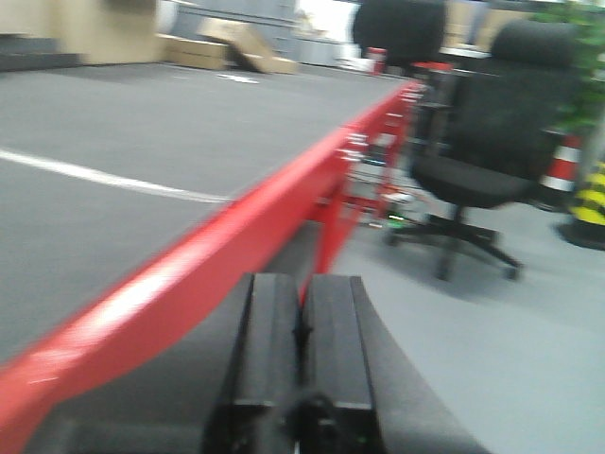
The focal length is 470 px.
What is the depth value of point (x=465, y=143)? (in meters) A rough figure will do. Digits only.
2.6

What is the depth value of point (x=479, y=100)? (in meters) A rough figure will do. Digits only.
2.6

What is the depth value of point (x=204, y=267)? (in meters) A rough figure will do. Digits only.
0.4

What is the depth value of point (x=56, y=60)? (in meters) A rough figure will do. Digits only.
1.5

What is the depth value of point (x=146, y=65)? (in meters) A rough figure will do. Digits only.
2.0

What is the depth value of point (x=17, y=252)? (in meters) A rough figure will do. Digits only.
0.4

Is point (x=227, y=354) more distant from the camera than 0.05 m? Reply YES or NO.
YES

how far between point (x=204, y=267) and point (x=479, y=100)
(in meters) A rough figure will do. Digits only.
2.5

